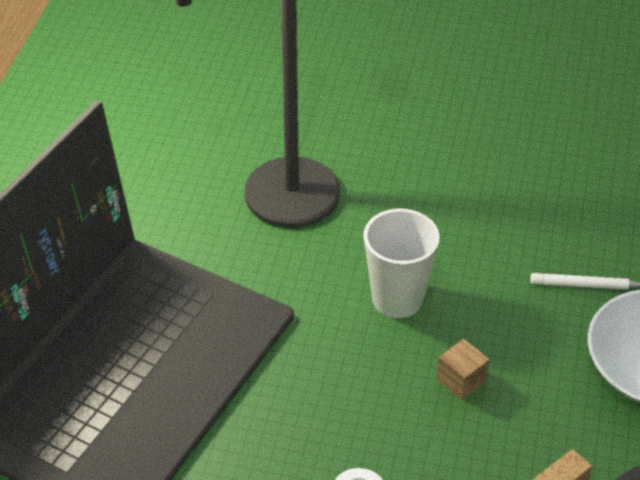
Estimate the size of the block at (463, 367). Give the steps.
True span ≈ 4.9 cm
Endpoints: (447, 387), (477, 351)
Span in pixels = √((477 - 447)² + (387 - 351)²) = 47 px
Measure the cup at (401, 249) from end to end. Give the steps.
True span ≈ 11.7 cm
Endpoints: (401, 209), (401, 317)
Span in pixels = 317 - 209 = 108 px
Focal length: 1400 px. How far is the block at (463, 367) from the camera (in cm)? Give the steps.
Distance = focal length × true span / span in pixels = 1400 × 4.9 / 47 = 146.0 cm
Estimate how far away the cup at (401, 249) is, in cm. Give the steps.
Distance = focal length × true span / span in pixels = 1400 × 11.7 / 108 = 151.7 cm
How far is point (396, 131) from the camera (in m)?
1.72
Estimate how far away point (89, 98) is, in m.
1.76
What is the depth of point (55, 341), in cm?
147.3
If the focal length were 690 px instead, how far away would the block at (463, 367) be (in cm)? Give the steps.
Distance = focal length × true span / span in pixels = 690 × 4.9 / 47 = 71.9 cm
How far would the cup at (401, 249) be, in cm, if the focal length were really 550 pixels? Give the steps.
Distance = focal length × true span / span in pixels = 550 × 11.7 / 108 = 59.6 cm
